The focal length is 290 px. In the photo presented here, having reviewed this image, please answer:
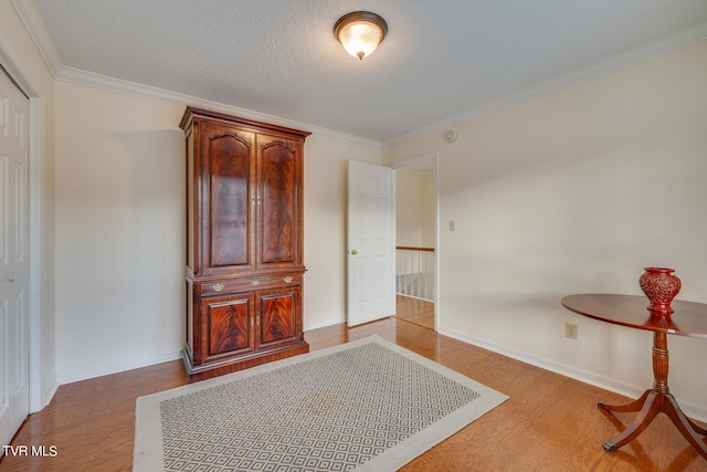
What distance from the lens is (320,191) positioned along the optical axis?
3.67m

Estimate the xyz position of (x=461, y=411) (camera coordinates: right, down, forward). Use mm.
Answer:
(709, 1156, 1939)

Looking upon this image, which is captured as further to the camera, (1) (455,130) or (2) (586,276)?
(1) (455,130)

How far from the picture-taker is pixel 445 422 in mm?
1832

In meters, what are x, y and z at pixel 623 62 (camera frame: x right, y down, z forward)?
(1.93, -1.24, 2.11)

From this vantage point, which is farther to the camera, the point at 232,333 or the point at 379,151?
the point at 379,151

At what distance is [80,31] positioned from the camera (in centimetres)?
185

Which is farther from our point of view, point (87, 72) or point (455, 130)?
point (455, 130)

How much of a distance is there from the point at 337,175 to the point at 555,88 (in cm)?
236

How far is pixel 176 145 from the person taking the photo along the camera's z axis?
2729 millimetres

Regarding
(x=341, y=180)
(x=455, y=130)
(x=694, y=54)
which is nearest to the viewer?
(x=694, y=54)

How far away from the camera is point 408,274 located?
579cm

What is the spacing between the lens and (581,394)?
2158 mm

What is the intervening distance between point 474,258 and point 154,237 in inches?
122

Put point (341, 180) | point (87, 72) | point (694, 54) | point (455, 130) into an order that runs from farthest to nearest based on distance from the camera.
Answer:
1. point (341, 180)
2. point (455, 130)
3. point (87, 72)
4. point (694, 54)

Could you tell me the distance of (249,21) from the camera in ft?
5.79

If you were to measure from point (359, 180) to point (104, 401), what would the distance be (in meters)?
3.11

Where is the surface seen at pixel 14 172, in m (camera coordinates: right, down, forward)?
(-1.96, -0.37, 1.71)

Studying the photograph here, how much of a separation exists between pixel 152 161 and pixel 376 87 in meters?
2.09

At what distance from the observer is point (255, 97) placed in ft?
9.09

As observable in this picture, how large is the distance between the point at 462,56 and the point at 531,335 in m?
2.38

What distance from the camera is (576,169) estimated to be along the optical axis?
2.36 m

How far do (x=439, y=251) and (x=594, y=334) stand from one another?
61.0 inches
